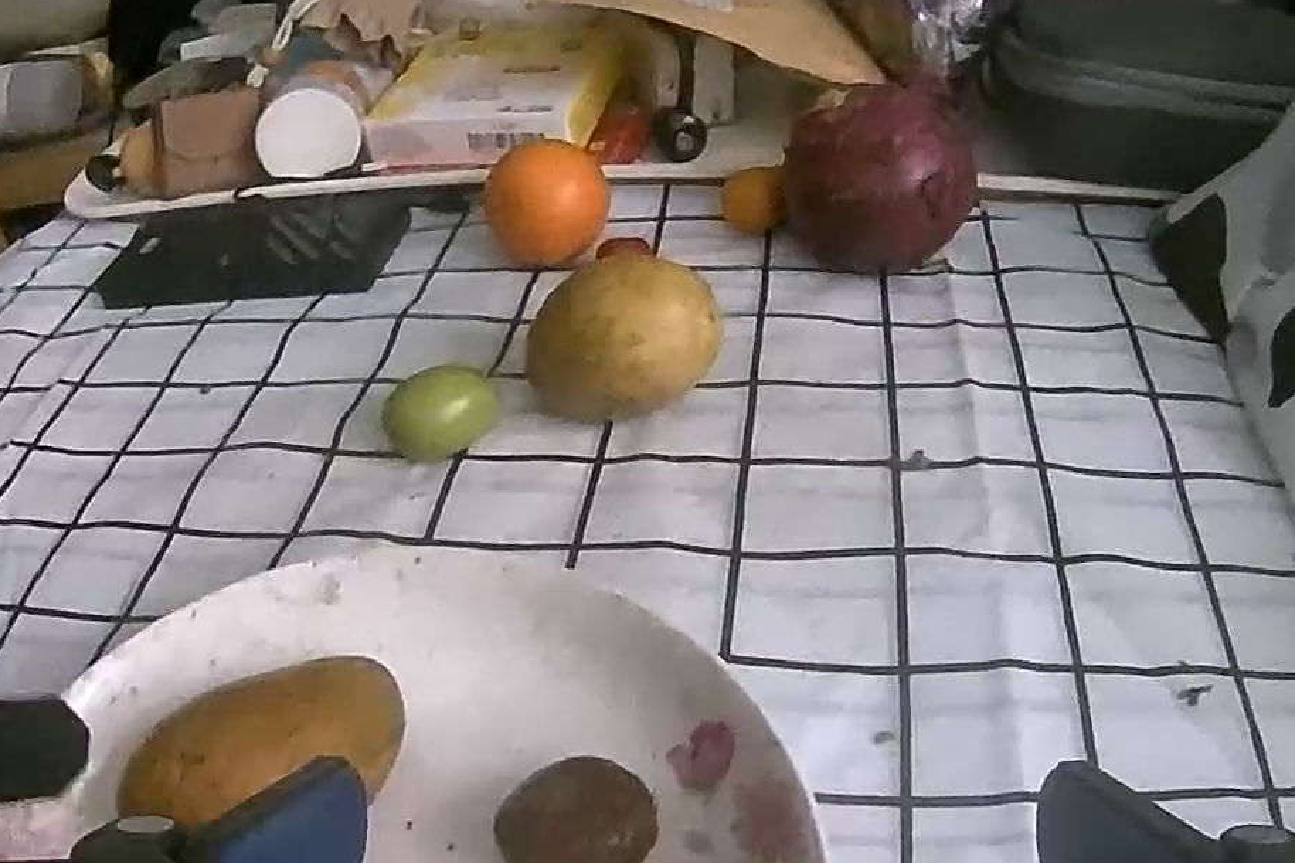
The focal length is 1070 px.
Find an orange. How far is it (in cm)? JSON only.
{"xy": [546, 201], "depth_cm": 40.1}
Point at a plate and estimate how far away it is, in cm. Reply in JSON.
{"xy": [493, 619], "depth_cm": 26.2}
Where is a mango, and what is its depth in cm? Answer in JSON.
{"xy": [262, 743], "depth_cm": 21.3}
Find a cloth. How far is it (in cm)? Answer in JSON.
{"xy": [947, 520], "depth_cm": 30.9}
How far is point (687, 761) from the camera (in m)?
0.24
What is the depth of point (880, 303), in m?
0.40
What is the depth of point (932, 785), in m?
0.24
